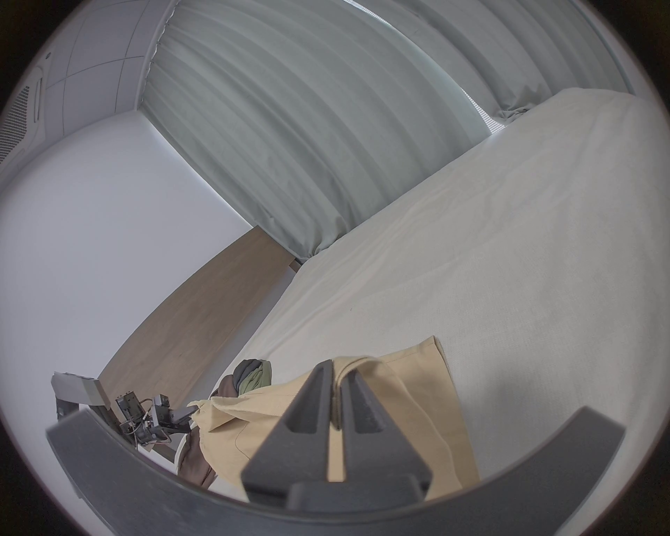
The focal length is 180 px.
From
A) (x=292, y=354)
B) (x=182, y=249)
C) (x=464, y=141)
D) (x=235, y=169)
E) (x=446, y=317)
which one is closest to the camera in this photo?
(x=446, y=317)

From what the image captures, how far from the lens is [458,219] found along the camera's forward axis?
0.329 metres

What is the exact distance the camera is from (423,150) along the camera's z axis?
0.712 meters

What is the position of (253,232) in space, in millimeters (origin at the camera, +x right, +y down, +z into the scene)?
(-595, -270, 1258)

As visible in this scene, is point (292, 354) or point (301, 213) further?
point (301, 213)

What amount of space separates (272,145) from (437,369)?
4.001 feet

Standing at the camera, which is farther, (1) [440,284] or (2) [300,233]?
(2) [300,233]

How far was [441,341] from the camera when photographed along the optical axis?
0.183 meters

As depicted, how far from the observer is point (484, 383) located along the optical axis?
114 mm

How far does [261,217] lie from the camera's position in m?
1.269

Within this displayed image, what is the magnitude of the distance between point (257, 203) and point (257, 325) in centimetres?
85.0

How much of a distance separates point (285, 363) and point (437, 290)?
390 mm

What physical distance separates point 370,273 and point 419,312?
22.7 cm

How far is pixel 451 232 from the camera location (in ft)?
1.050

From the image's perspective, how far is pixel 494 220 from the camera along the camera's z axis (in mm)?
239

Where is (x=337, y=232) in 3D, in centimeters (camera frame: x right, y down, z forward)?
(2.0, -23.0, 112.6)

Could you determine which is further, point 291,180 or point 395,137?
point 291,180

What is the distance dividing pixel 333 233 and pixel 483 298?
1019 mm

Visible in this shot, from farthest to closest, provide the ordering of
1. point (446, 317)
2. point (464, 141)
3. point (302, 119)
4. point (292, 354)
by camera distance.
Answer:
point (302, 119)
point (464, 141)
point (292, 354)
point (446, 317)

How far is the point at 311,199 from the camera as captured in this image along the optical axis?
106.7 cm

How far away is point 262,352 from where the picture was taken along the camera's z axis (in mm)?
583

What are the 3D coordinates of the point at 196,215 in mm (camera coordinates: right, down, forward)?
(-966, -372, 1057)

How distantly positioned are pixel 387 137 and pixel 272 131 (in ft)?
2.067
